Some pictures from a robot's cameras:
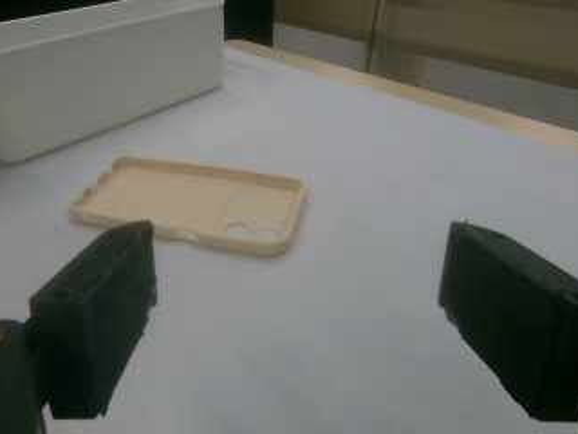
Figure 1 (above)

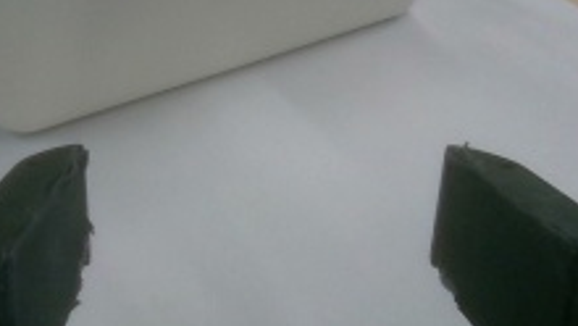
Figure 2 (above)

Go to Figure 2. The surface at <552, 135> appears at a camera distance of 304mm.
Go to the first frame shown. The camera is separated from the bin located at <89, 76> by 341mm.
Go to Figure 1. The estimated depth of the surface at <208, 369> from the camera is 194mm.
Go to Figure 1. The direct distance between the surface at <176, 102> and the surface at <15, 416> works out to 422mm.
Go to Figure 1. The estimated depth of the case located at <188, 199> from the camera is 299mm.
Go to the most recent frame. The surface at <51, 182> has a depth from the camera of 80mm.
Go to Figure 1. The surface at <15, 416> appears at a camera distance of 44mm.
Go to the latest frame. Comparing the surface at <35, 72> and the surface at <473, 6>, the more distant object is the surface at <473, 6>.
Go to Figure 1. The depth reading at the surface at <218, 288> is 233mm.
